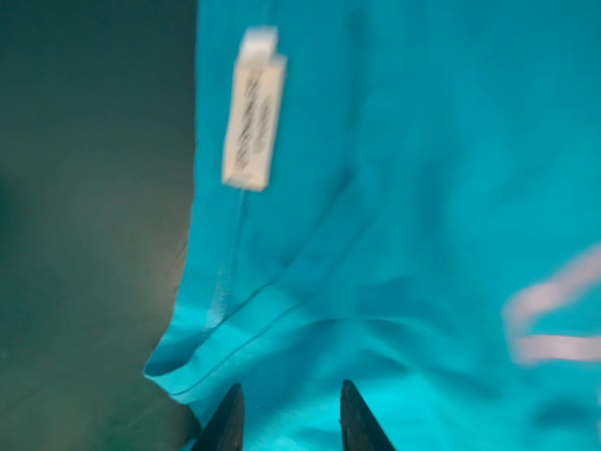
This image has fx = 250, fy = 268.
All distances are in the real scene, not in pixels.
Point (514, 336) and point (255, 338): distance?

11.2cm

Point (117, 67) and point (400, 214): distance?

11.4cm

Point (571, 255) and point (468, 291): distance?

3.6cm

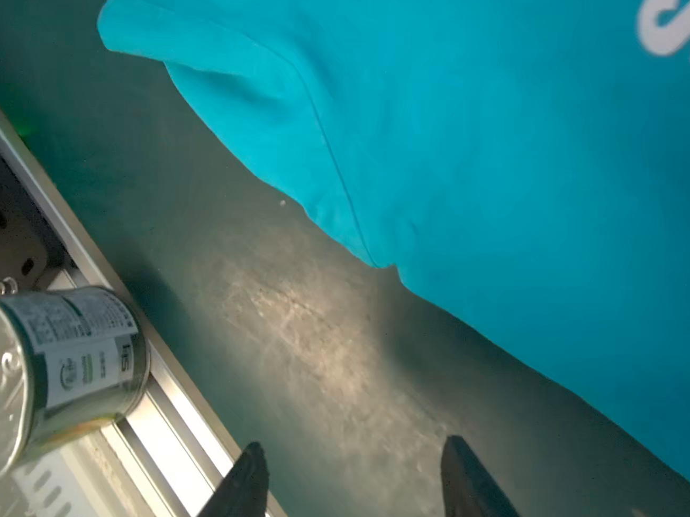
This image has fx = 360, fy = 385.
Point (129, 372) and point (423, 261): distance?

15.7cm

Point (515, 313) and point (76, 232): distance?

23.4cm

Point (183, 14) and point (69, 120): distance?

9.2cm

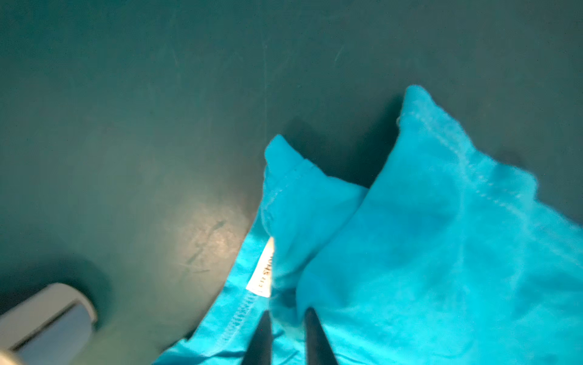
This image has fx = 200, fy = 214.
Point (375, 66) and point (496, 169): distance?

7.8cm

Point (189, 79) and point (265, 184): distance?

6.3cm

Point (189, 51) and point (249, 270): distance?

11.5cm

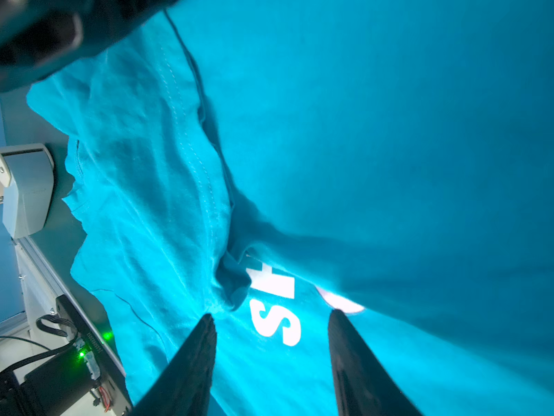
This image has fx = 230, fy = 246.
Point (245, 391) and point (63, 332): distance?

32.6cm

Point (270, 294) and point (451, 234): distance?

9.0cm

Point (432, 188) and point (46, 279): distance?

53.0cm

